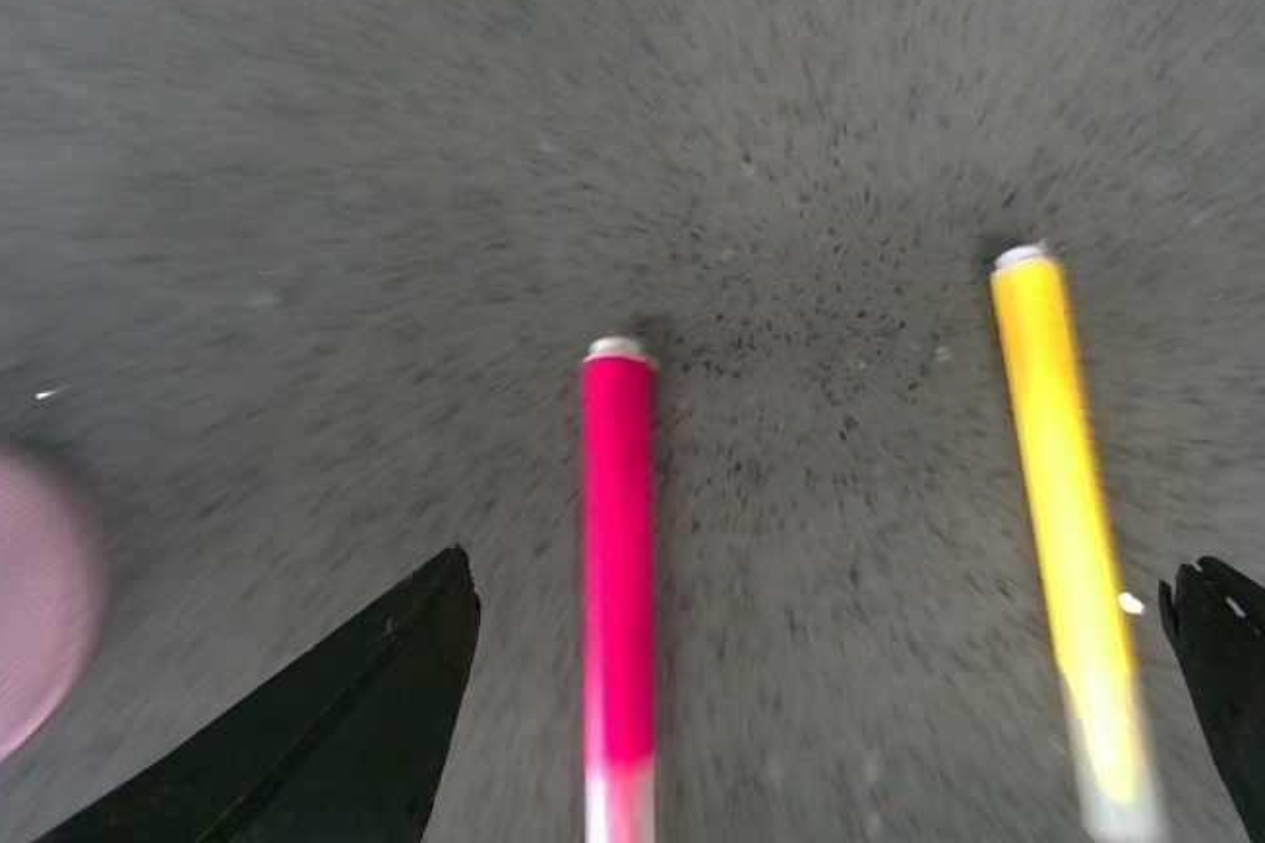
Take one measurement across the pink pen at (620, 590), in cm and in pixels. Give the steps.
Physical size: about 1.6 cm
Edge pixels: (582, 590), (653, 590)
Size in the image = 653 - 582 = 71 px
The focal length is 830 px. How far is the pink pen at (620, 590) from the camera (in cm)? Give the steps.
Distance = focal length * physical size / size in the image = 830 * 1.6 / 71 = 18.7 cm
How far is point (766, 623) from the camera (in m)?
0.19
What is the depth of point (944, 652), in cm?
18.8
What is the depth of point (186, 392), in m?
0.22
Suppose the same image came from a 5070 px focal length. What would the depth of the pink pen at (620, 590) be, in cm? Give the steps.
Distance = focal length * physical size / size in the image = 5070 * 1.6 / 71 = 114.3 cm
